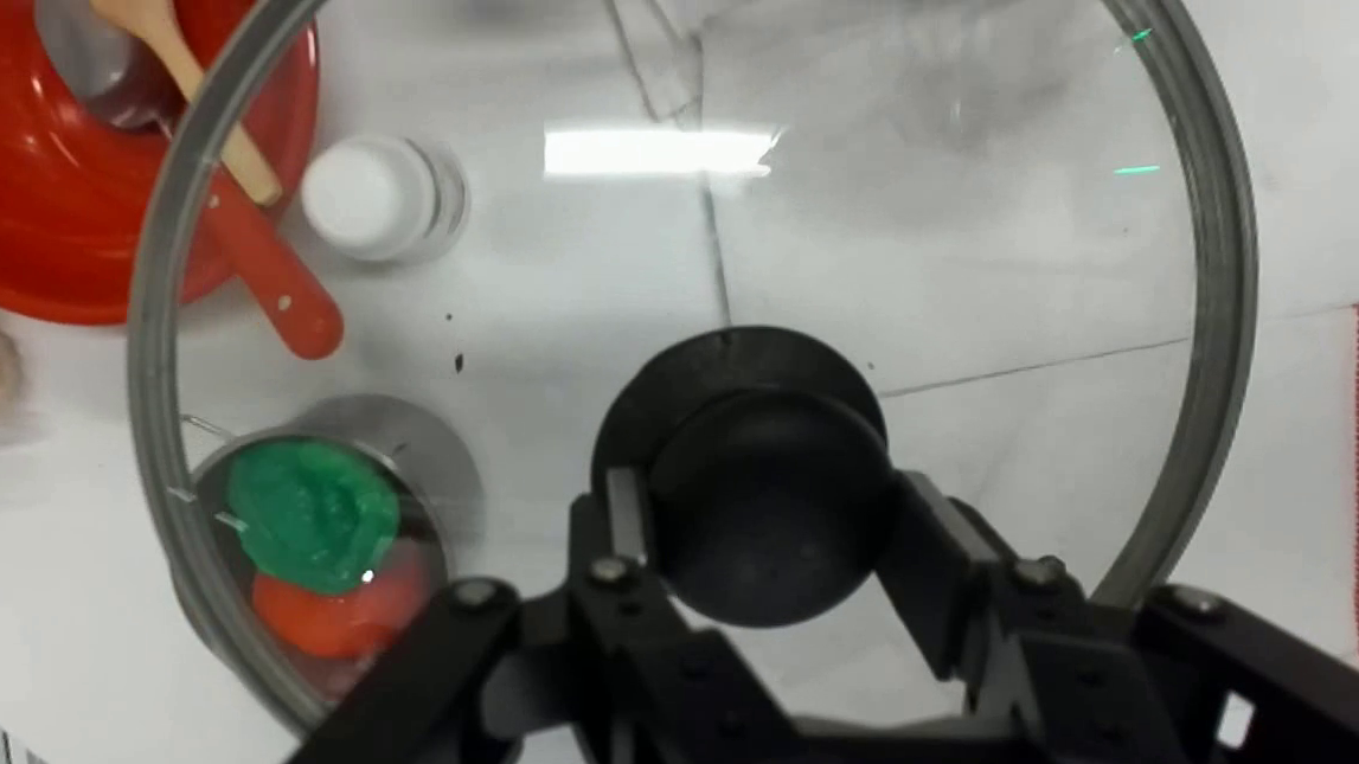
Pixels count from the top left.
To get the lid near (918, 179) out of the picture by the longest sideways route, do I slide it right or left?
left
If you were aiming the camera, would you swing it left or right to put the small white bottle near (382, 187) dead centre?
left
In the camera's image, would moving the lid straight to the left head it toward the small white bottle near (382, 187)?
yes
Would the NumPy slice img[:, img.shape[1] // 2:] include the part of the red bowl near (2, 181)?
no
